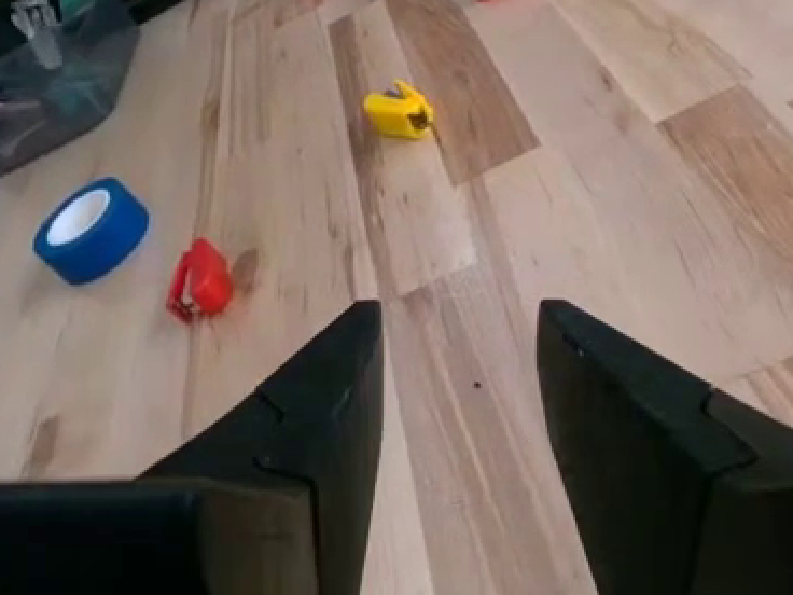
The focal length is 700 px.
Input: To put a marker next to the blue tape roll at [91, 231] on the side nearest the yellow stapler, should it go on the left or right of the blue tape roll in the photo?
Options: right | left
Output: right
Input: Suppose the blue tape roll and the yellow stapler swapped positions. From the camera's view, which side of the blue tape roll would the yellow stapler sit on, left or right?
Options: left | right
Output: left
